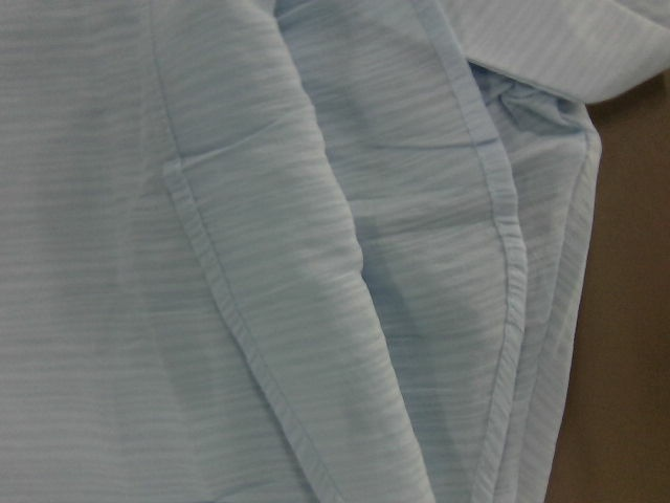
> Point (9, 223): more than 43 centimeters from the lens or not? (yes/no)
No
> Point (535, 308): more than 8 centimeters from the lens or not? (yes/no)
Yes
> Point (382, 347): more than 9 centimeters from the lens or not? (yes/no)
Yes
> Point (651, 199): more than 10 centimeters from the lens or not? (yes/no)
Yes
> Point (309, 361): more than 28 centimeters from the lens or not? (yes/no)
No
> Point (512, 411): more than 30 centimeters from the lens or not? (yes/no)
No
